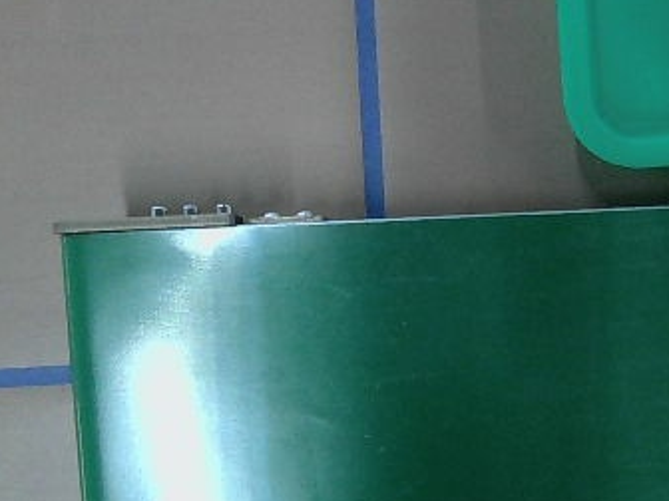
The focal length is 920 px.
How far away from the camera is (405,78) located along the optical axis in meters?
0.484

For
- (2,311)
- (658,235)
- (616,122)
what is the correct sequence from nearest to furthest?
(658,235) < (616,122) < (2,311)

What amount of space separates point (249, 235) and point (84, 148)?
0.431 feet

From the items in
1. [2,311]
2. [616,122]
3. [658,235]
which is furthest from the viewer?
[2,311]

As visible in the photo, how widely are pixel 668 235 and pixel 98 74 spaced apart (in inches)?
11.71

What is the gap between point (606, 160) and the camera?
1.450 feet

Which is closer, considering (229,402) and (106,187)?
(229,402)

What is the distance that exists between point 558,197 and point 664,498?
0.536 feet

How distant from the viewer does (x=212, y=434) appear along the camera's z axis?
0.419 metres

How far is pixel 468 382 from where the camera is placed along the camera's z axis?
16.04 inches

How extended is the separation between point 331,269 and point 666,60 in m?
0.211

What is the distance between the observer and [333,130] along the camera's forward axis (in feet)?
1.597

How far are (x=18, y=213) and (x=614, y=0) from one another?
0.327 metres

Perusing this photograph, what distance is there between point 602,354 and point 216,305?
6.86 inches

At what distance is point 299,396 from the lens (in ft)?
1.361

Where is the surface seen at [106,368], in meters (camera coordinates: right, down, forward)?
(-0.101, 0.053, 0.423)

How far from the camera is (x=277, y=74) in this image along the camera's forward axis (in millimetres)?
490

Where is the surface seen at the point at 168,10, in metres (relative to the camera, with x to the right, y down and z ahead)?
(-0.084, -0.122, 0.495)

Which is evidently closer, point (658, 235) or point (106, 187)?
point (658, 235)

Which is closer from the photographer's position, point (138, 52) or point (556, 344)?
point (556, 344)

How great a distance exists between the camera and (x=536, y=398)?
1.327 ft

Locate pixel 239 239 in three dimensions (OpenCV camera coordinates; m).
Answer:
(-0.041, -0.005, 0.416)

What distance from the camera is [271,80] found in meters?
0.490
